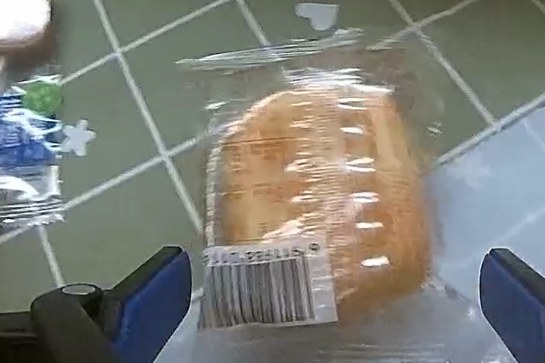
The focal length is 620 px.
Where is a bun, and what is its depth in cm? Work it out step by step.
Position in the image: (318, 160)
Edge pixels: (218, 216), (421, 188)
Size in pixels = √((421 - 218)² + (216 - 188)²) = 205 px
Actual size ≈ 4.8 cm
Depth = focal length × actual size / size in pixels = 620 × 4.8 / 205 = 14.5 cm
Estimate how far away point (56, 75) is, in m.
0.221
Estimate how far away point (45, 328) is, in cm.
7.7
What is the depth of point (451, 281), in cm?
17.9
